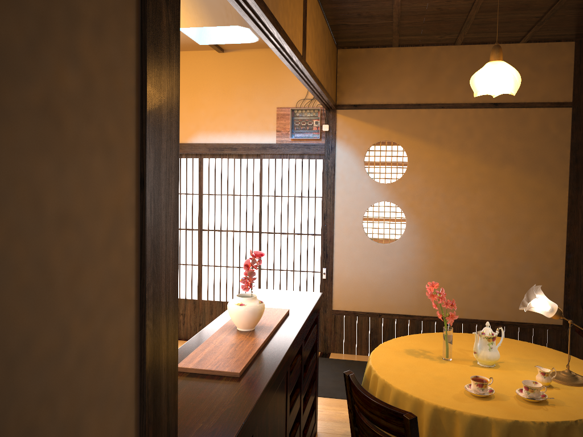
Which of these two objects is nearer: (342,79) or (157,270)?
(157,270)

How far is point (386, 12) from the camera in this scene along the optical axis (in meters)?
3.90

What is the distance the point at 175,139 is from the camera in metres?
1.28

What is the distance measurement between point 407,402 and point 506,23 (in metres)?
3.15

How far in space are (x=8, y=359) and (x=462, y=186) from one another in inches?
179

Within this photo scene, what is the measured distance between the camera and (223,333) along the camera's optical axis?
245cm

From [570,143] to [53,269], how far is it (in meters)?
4.81

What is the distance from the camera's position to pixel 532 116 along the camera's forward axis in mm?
4650

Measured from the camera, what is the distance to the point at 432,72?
15.7 feet

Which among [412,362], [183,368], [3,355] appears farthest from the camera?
[412,362]

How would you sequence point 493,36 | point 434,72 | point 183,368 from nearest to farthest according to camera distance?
point 183,368
point 493,36
point 434,72

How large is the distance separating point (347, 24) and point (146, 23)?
3382mm

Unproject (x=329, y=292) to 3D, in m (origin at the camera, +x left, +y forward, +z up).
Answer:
(-0.39, 5.08, -0.89)

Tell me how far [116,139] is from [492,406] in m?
2.16

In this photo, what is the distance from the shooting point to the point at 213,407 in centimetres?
171

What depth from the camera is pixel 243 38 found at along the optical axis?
3733mm

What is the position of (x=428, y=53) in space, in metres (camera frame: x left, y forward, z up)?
(-1.30, 4.80, 1.43)

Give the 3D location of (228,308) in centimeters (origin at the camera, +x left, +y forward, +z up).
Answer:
(31, 249, -52)

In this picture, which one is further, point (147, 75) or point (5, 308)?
point (147, 75)

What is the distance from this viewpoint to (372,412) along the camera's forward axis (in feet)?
6.09

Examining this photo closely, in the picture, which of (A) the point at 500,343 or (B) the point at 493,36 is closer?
(A) the point at 500,343

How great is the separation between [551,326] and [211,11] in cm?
405

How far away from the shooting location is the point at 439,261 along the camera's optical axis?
4866 millimetres
